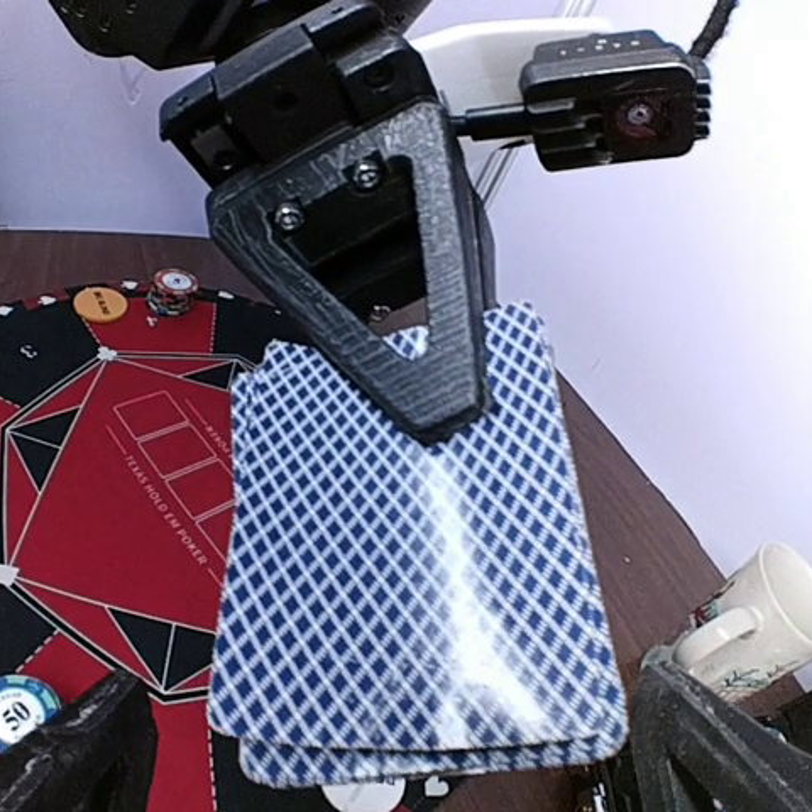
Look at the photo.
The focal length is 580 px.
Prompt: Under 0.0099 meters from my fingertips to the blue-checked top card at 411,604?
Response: nope

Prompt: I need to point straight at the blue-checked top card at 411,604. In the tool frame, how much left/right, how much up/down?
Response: right 0.003 meters, then up 0.022 meters

